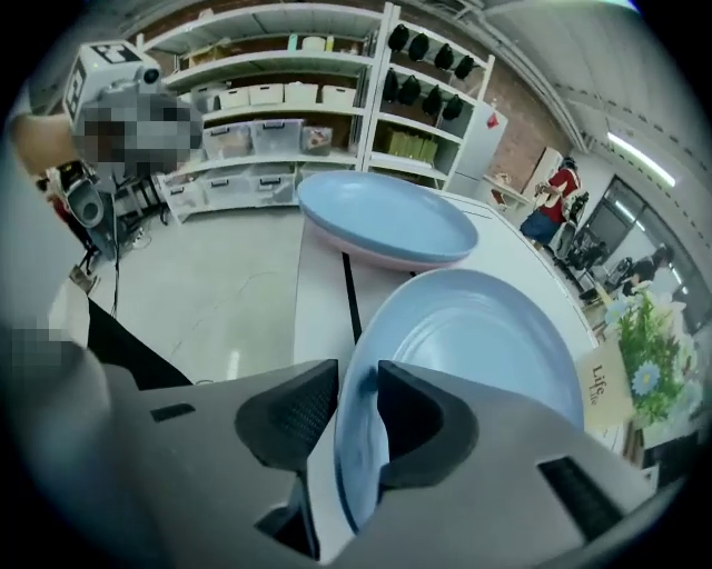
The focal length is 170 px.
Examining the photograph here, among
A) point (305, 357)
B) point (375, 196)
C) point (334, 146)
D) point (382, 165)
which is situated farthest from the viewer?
point (334, 146)

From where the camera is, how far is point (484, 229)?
343mm

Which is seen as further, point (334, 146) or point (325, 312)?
point (334, 146)

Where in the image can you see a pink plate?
[378, 259]

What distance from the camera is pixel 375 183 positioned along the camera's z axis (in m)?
0.31

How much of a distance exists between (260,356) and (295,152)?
5.202 feet

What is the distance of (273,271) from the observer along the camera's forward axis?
1188mm

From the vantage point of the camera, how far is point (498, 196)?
196.7 centimetres

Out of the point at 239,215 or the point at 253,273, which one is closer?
the point at 253,273

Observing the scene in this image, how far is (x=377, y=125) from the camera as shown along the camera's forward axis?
149.2 cm

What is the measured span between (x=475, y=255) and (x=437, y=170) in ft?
6.64

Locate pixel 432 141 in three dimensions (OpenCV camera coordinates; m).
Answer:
(0.849, -1.517, 1.480)

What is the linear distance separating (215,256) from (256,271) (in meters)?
0.47

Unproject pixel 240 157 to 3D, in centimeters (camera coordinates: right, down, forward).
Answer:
(-100.8, -106.8, 113.1)

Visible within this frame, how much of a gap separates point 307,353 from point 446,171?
7.273ft

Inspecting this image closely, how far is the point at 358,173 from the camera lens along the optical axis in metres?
0.29

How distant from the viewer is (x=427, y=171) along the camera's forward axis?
5.124 feet

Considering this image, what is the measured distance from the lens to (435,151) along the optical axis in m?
1.65
